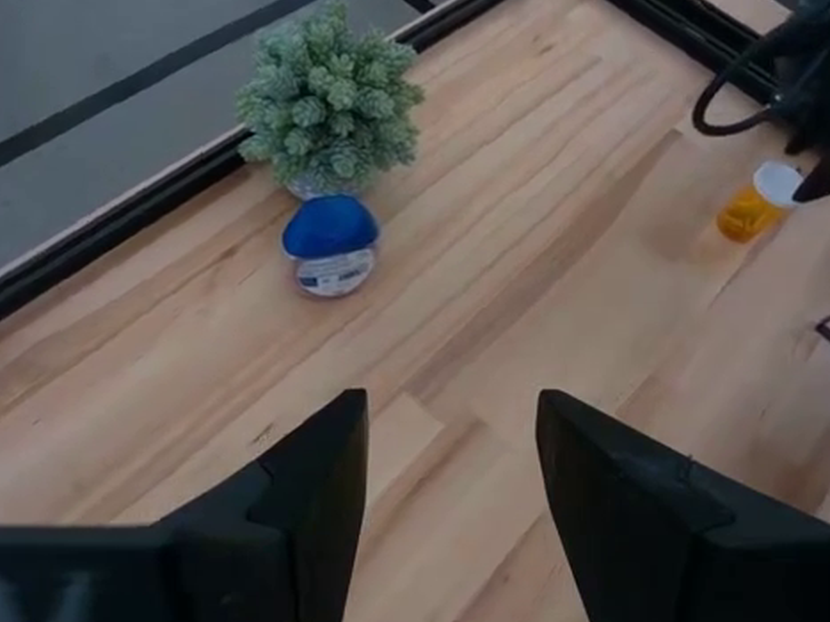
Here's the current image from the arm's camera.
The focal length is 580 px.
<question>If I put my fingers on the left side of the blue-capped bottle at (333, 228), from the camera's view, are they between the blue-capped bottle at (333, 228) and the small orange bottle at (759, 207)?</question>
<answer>no</answer>
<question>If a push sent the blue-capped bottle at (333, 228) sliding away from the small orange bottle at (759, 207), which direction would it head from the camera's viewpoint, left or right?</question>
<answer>left</answer>
